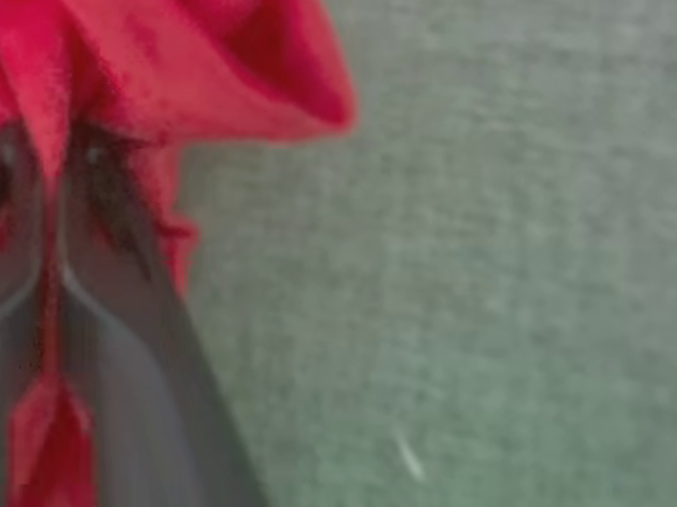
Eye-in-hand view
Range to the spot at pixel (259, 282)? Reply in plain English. Its depth is about 9.7 centimetres.
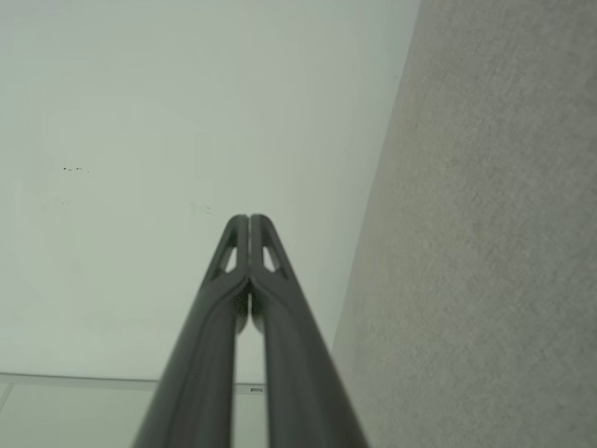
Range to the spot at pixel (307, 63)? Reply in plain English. Its depth is about 52.8 centimetres.
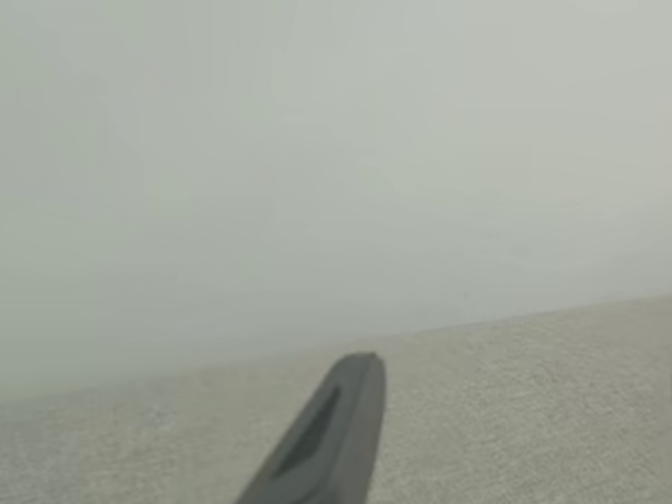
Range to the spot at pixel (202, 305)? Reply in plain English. Its depth is about 47.4 centimetres.
